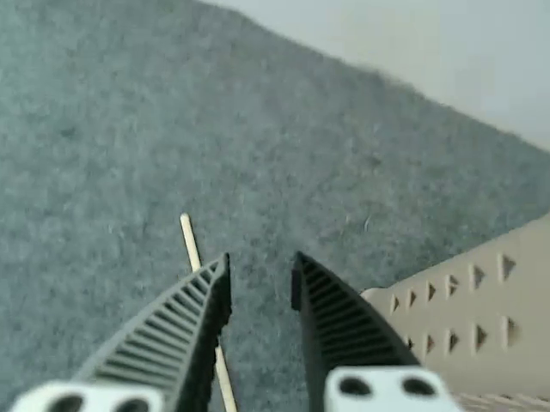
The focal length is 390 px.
If I'm looking through this camera, how far away is the surface at column 207, row 229? No need to be exact.
26 centimetres.
From where the camera stands, is the surface at column 180, row 200 or the surface at column 459, row 59 closer?
The surface at column 180, row 200 sits closer.
Give me the depth of the surface at column 304, row 199. No need to be exact.
Depth: 29 centimetres.
How much distance separates the camera from the surface at column 69, row 156? No need to be exact.
The camera is 27 centimetres from the surface at column 69, row 156.
Determine whether the surface at column 137, row 363 or the surface at column 455, row 213 is closer to the camera.
Looks like the surface at column 137, row 363.
What is the true 3D distance from the surface at column 137, row 363 to the surface at column 69, row 156? No need to be exact.
Close to 22 centimetres.
